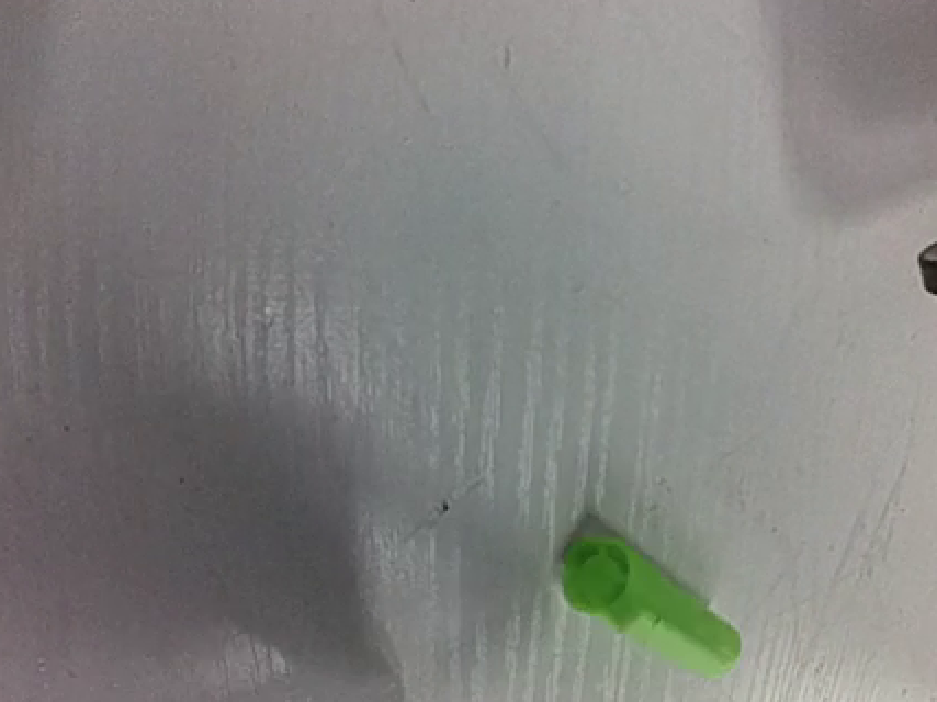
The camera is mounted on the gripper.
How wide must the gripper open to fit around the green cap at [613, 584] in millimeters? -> roughly 11 millimeters
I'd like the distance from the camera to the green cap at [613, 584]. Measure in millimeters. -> roughly 111 millimeters
